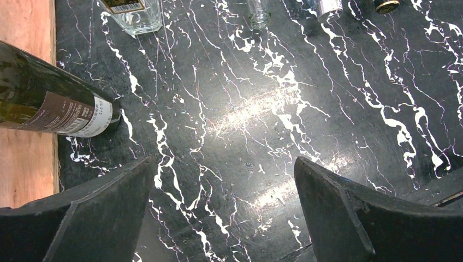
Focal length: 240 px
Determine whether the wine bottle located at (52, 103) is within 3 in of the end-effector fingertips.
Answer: No.
